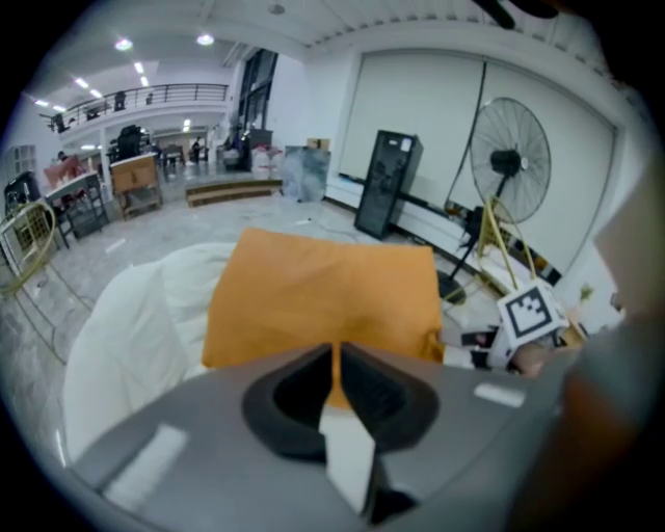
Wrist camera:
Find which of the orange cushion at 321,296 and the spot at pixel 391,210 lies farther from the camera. spot at pixel 391,210
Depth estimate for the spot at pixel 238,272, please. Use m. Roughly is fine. 0.30
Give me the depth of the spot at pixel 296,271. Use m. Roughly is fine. 0.31
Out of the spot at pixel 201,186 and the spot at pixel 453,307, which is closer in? spot at pixel 453,307
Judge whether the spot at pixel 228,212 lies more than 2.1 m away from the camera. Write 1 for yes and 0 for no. 0
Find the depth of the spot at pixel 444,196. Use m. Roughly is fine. 1.55
